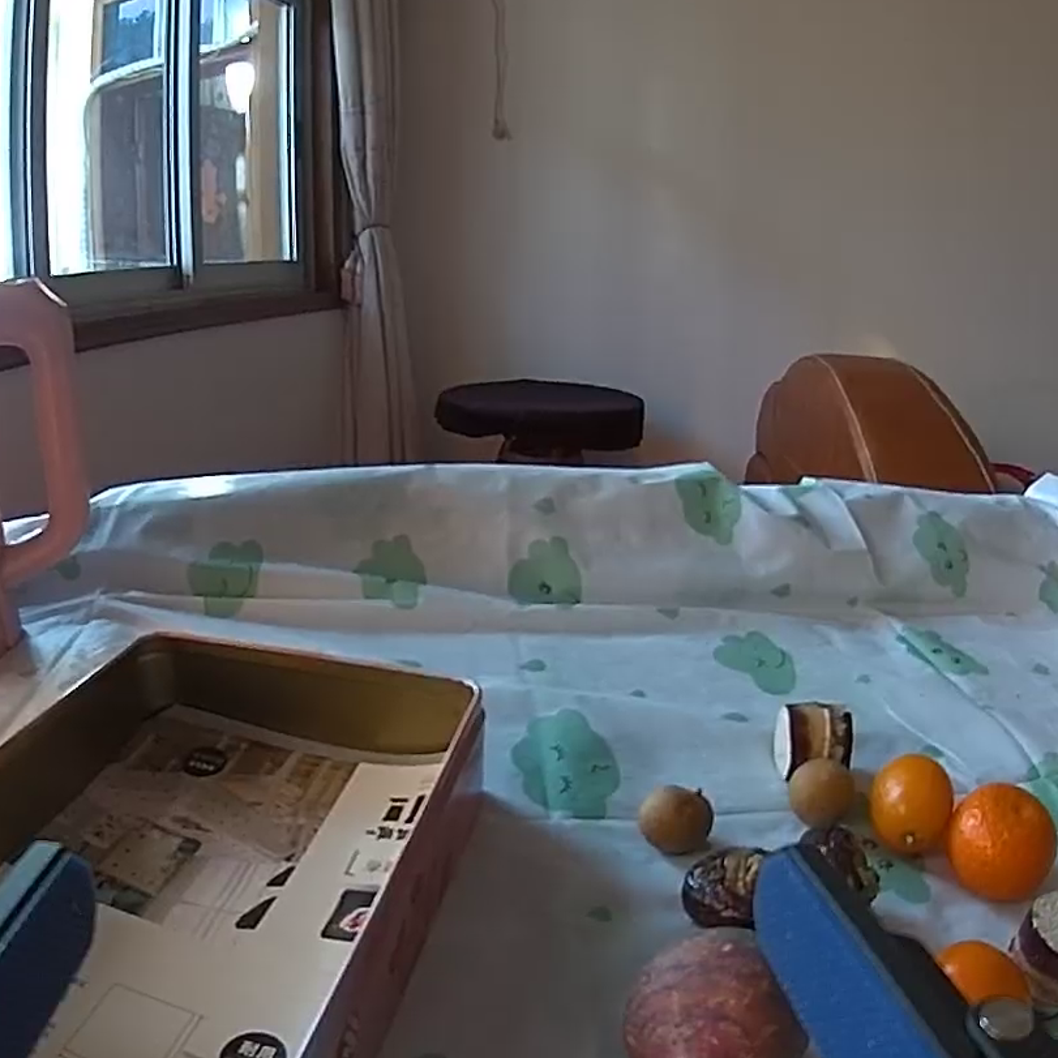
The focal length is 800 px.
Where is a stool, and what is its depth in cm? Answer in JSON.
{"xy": [543, 416], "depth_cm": 203.9}
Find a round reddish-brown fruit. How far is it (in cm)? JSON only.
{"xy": [716, 1035], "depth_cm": 15.6}
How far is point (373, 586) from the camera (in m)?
0.446
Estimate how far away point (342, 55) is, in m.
1.885
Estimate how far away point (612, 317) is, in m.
2.367
